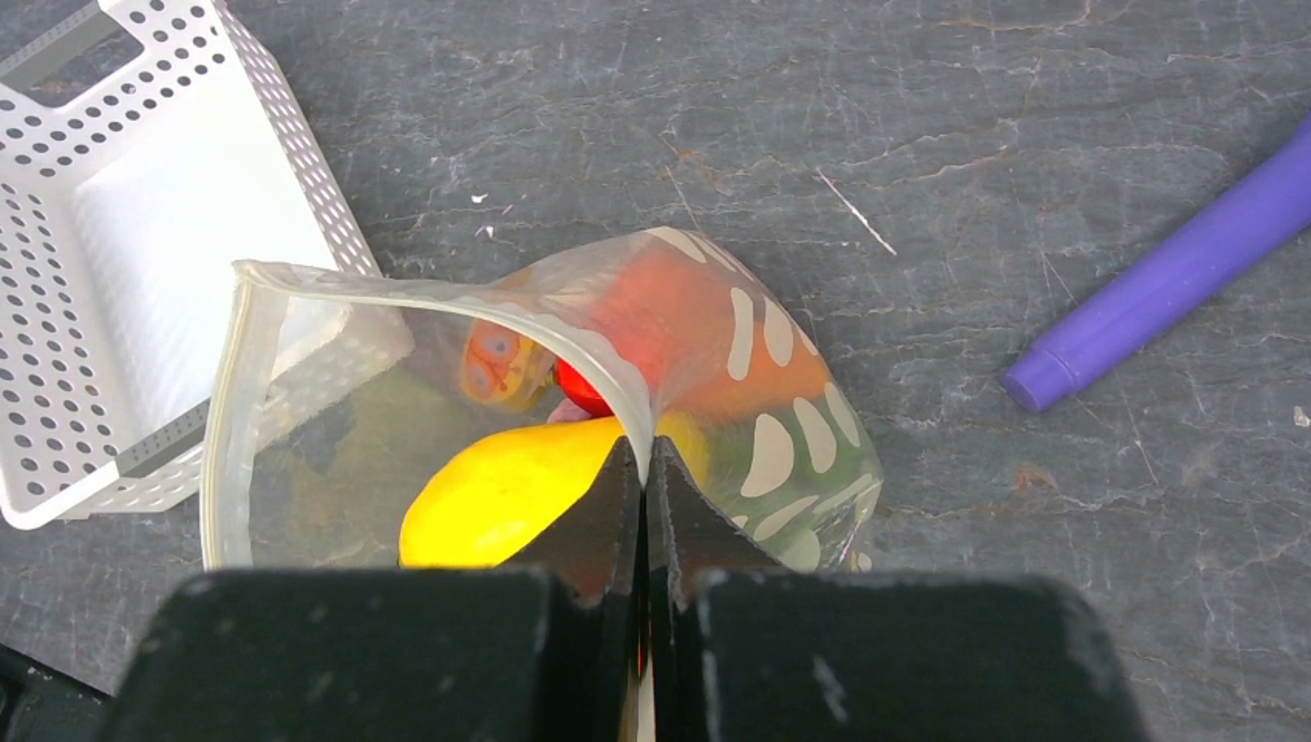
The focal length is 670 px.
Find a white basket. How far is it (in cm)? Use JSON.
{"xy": [166, 178], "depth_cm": 47.3}
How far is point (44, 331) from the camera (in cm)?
40.5
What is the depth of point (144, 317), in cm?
44.7
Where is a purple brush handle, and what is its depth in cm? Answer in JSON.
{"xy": [1259, 215], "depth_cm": 30.5}
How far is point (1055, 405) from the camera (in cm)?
33.3
